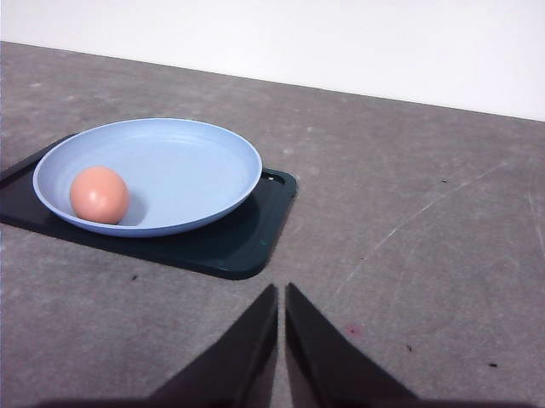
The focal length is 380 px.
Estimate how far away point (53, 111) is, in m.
0.509
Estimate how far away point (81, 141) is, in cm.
38.6
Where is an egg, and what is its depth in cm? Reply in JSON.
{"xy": [99, 191], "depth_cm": 29.5}
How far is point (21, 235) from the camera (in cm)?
30.6
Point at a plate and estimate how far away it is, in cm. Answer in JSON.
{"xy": [188, 172], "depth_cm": 39.2}
